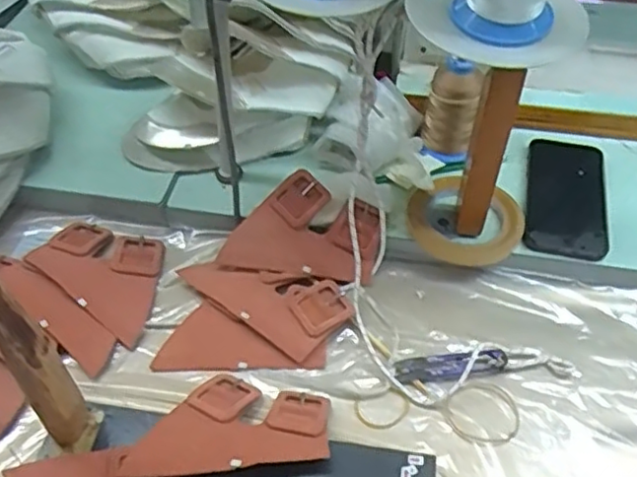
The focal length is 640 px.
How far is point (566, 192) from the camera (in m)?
0.68
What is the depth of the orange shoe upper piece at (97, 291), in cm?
63.4
